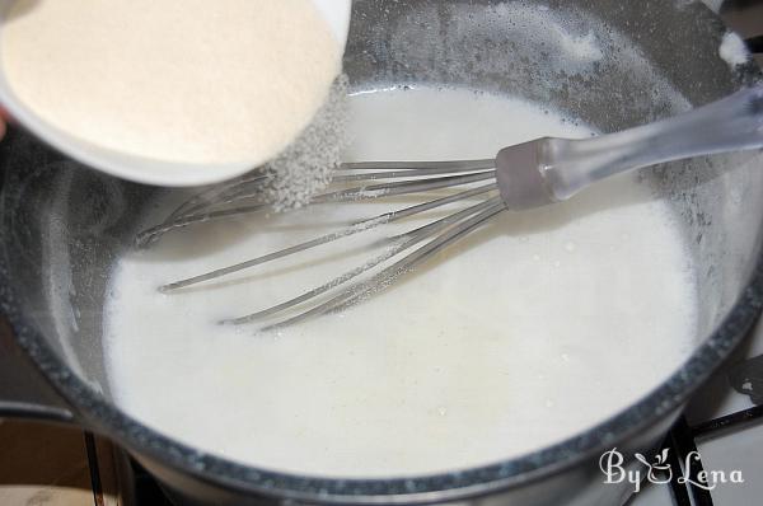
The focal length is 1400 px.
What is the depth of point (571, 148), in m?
0.433
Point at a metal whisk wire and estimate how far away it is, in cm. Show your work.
Location: (393, 244)
Edge pixels: (139, 244), (500, 198)
Size in the image = √((500 − 139)² + (244 − 198)²) = 364 px
Real size ≈ 12.5 cm
Depth = focal length × real size ÷ size in the image = 1400 × 12.5 ÷ 364 = 48.1 cm
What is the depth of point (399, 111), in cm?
55.4
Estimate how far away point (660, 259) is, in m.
0.492
